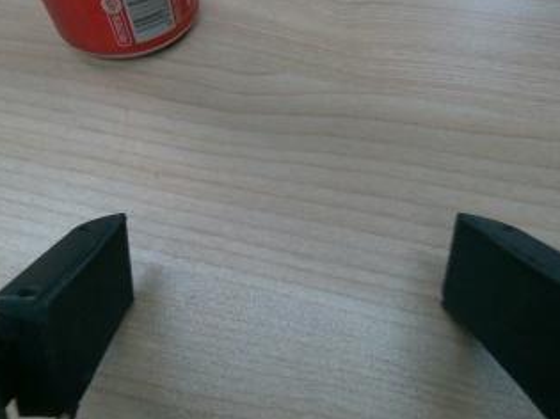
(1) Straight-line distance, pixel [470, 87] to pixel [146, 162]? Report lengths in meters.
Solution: 0.120 m
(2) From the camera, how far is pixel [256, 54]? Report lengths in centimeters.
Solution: 15.3 cm
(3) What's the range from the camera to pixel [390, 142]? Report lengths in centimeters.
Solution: 13.4 cm
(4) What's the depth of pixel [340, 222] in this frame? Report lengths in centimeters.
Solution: 11.9 cm
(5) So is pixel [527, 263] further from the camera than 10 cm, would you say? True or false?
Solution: false
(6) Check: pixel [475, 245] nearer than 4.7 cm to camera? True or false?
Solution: false
